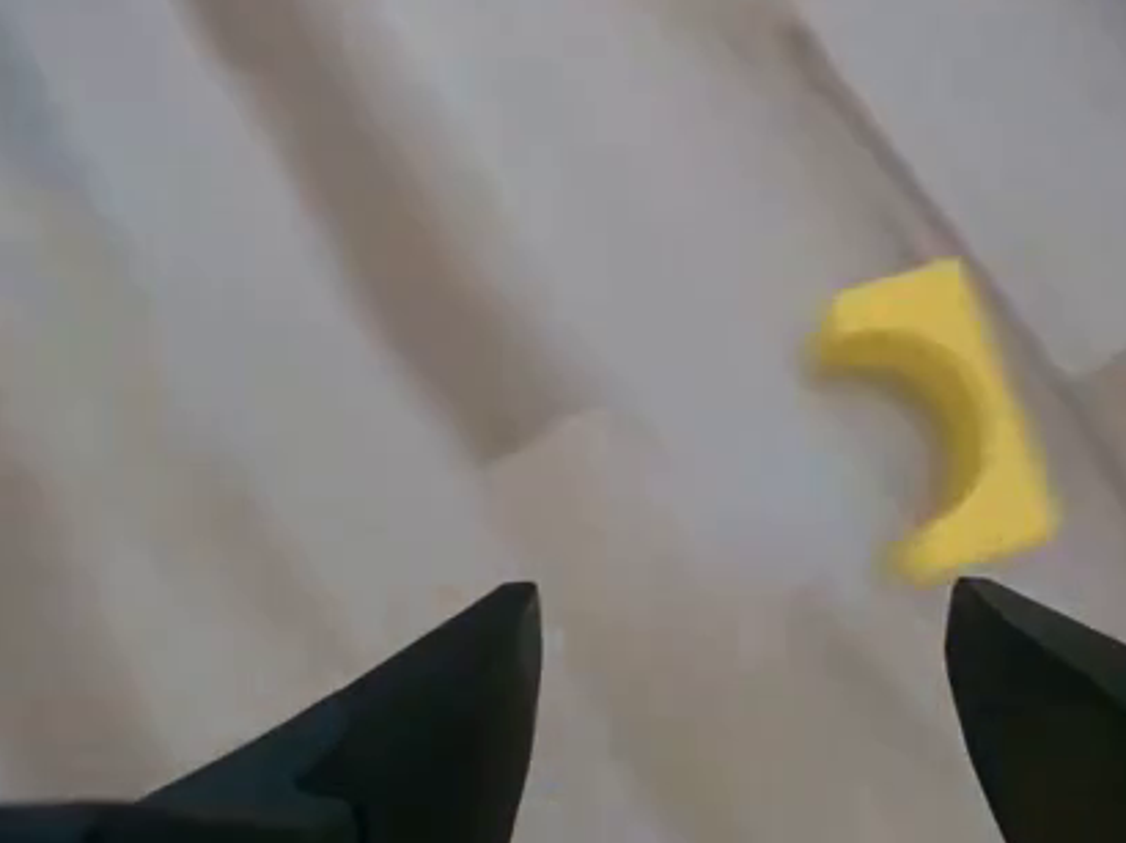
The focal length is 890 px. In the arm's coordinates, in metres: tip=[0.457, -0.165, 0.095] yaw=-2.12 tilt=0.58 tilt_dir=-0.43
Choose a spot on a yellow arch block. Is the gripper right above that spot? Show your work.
Yellow arch block: pixel (904, 328)
Going straight down, the gripper lands at: (744, 641)
Error right in the image ~ 0.033 m
Error up in the image ~ 0.061 m
Image right, in the arm's axes = (cos(yaw), sin(yaw)) = (cos(-2.12), sin(-2.12)) = (-0.522, -0.853)
Image up, in the arm's axes = (-sin(yaw), cos(yaw)) = (0.853, -0.522)
Move = error right * image right + error up * image up = 0.033 * (-0.522, -0.853) + 0.061 * (0.853, -0.522) = (0.035, -0.060) m
Goal = tip + move = (0.457, -0.165) + (0.035, -0.060) = (0.492, -0.225) m
Length of the move = sqrt(0.035**2 + (-0.060)**2) = 0.069 m
Lined up (within 0.02 m)? 0.069 >= 0.02, so no
